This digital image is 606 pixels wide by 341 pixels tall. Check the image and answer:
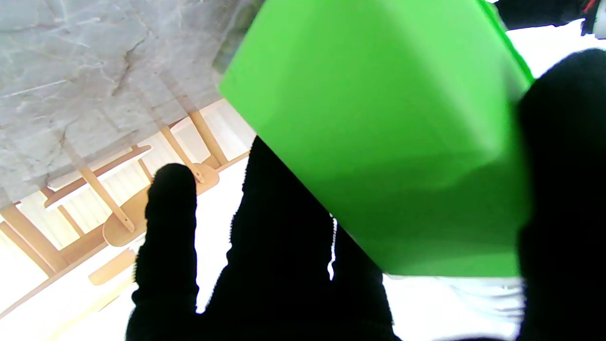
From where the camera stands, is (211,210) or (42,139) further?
(211,210)

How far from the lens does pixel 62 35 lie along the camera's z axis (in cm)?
14.2

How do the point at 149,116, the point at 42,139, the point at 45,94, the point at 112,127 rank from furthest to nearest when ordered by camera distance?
the point at 149,116
the point at 112,127
the point at 42,139
the point at 45,94

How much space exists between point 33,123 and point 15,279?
0.260 meters

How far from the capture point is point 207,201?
16.04 inches

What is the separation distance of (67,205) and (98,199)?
1.49 inches

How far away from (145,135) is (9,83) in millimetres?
256

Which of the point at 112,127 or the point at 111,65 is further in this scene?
the point at 112,127

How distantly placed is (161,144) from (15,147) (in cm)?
20.7

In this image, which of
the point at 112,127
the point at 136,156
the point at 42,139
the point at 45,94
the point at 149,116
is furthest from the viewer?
the point at 136,156

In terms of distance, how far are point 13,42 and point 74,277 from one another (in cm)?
33.5

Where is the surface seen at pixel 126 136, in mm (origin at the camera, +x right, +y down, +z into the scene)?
(-245, -47, 357)

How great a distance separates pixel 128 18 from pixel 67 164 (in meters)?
0.261

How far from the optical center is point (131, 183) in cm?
39.1

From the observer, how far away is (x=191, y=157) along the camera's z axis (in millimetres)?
425

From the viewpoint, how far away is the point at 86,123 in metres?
0.254

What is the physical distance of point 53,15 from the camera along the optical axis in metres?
0.127

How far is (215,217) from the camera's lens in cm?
40.4

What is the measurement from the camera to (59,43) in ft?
0.480

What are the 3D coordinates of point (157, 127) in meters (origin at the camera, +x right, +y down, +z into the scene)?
(-0.227, -0.067, 0.402)

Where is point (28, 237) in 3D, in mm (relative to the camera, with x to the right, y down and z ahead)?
(-363, 88, 331)

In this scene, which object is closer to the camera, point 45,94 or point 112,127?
point 45,94

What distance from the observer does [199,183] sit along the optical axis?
41.2cm
